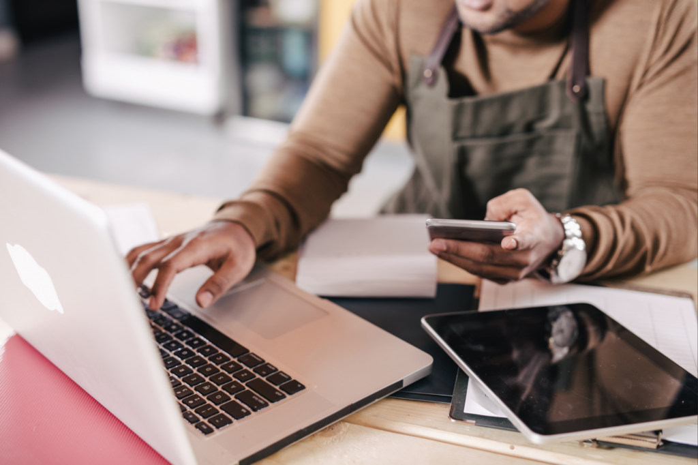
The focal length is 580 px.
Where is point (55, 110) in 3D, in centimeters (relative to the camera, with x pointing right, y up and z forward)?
(-163, 67, 323)

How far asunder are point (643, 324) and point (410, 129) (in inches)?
24.9

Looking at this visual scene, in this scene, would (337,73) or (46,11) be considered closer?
(337,73)

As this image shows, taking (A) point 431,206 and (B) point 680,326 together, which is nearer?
(B) point 680,326

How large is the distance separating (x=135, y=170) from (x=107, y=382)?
2.40 meters

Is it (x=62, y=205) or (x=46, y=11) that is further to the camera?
(x=46, y=11)

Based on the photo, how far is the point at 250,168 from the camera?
276 centimetres

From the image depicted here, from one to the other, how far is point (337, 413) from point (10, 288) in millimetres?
327

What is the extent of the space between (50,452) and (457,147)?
784 mm

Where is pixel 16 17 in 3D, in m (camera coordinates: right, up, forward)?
(-2.29, 1.48, 4.00)

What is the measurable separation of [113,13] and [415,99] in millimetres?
2710

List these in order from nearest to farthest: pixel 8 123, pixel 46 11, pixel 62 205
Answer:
pixel 62 205, pixel 8 123, pixel 46 11

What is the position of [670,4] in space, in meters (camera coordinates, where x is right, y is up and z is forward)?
(0.49, 0.35, 0.89)

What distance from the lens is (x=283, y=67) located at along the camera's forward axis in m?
3.03

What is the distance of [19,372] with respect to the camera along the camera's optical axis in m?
0.57

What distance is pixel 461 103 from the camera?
39.1 inches

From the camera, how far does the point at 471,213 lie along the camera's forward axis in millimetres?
1123

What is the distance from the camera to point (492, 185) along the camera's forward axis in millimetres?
1073

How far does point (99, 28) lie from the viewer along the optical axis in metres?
3.16

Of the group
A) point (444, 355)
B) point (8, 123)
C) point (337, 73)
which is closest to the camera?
point (444, 355)

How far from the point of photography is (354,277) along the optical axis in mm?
756

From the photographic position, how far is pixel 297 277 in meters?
0.77

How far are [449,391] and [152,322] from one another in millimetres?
331
